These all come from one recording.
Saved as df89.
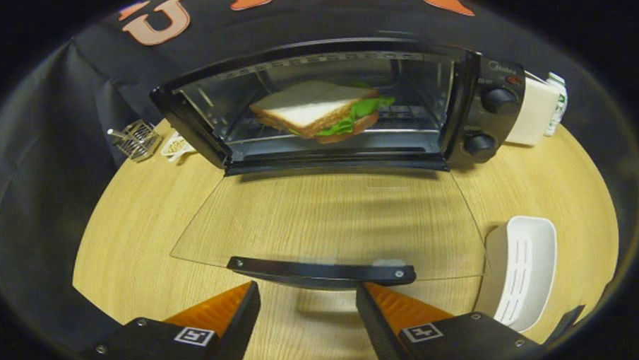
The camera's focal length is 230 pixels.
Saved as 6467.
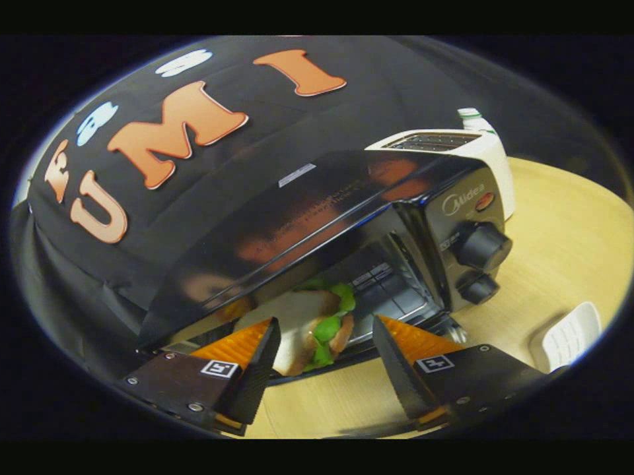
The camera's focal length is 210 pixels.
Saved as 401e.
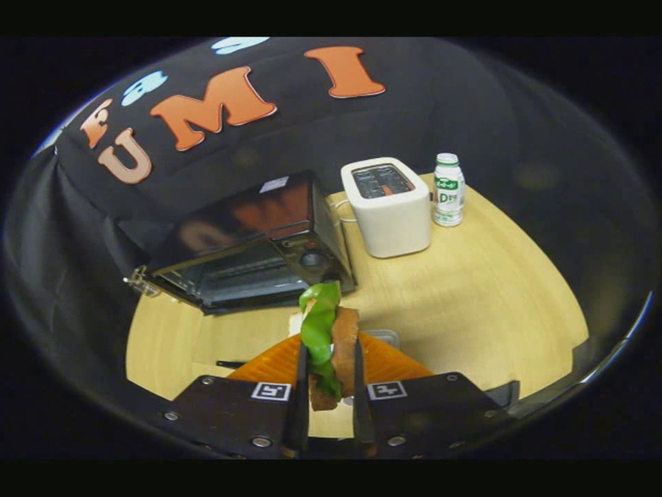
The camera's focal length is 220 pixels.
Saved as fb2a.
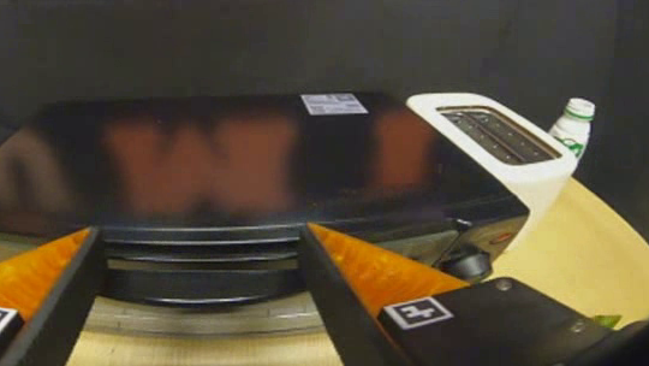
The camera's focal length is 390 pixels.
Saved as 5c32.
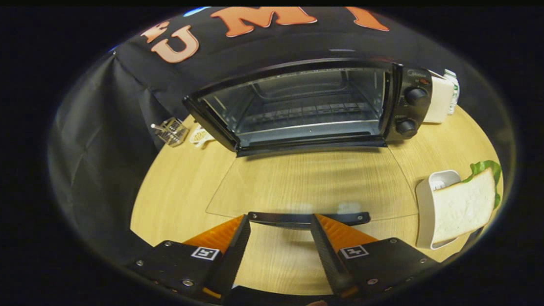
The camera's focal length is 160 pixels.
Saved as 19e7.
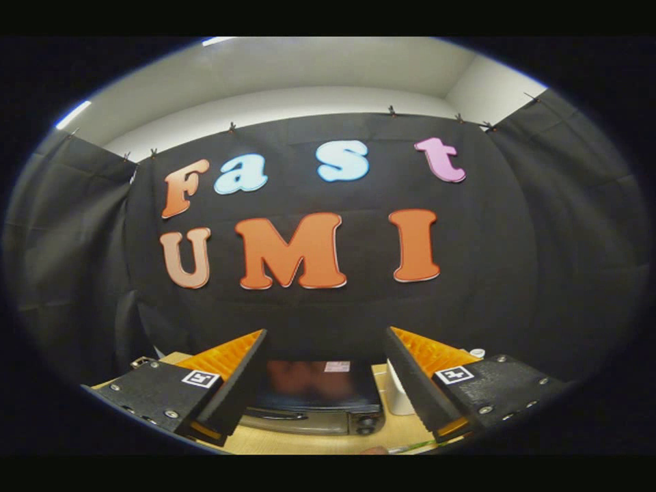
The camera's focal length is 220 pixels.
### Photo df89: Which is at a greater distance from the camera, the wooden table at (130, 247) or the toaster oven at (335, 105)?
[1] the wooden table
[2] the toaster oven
1

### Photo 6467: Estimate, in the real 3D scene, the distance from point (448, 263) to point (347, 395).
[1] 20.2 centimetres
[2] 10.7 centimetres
1

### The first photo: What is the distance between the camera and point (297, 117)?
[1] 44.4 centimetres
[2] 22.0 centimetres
2

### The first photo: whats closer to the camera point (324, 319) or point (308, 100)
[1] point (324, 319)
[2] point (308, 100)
1

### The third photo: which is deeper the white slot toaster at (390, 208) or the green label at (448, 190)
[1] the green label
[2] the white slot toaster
1

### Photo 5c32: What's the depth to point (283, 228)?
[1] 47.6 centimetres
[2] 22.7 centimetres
2

